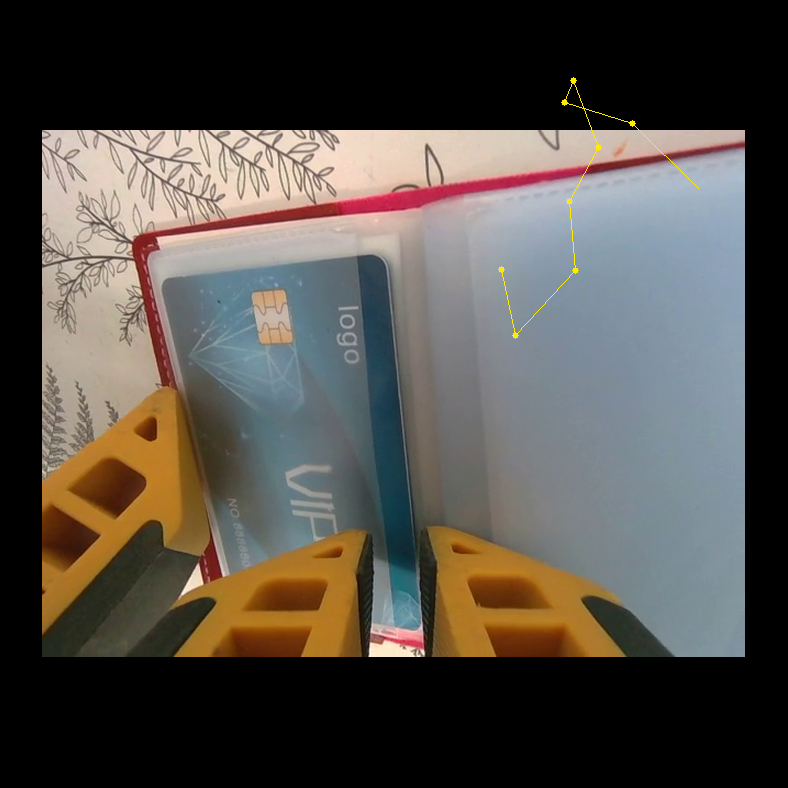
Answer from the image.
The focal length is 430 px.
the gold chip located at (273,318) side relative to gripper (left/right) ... Left.
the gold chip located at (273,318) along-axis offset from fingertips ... 1.8 centimeters.
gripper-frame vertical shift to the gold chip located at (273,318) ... Up: 4.6 centimeters.
